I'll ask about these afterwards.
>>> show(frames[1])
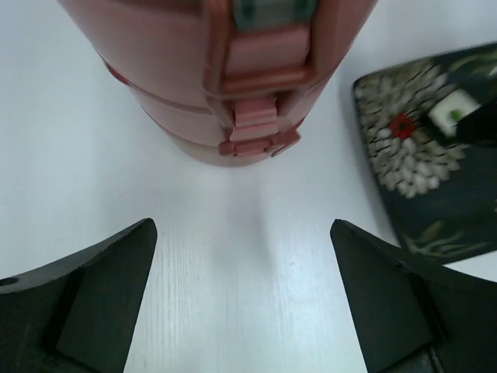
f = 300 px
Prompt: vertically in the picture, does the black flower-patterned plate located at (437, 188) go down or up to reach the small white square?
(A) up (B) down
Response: A

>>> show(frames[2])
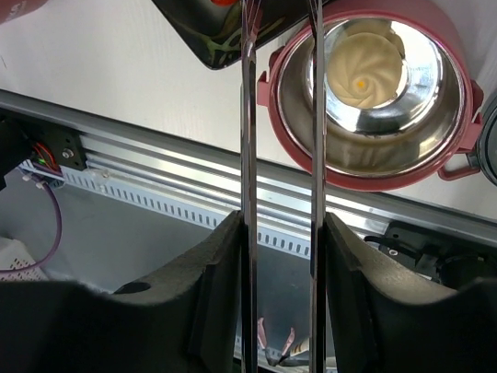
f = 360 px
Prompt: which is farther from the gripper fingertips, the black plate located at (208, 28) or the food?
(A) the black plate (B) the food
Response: A

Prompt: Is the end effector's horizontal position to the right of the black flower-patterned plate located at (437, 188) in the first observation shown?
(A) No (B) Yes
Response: A

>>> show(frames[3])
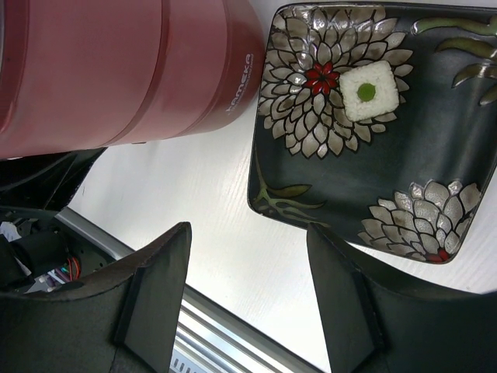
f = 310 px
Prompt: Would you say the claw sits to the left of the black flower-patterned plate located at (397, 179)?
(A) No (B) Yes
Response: B

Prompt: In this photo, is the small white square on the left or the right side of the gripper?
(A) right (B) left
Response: A

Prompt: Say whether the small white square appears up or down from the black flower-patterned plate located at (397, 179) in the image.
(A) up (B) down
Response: A

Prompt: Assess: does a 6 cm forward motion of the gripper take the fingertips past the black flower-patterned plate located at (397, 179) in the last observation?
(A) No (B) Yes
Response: A

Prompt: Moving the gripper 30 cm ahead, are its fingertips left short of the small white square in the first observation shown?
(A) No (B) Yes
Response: A

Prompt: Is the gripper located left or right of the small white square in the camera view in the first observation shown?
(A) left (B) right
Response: A

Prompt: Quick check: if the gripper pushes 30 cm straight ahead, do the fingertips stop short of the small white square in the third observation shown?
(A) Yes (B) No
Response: B

